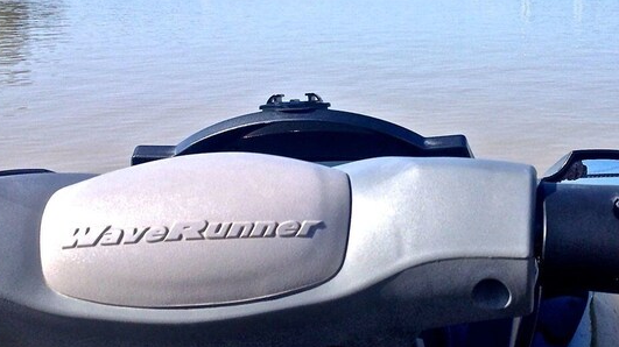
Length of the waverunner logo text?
14.6 cm.

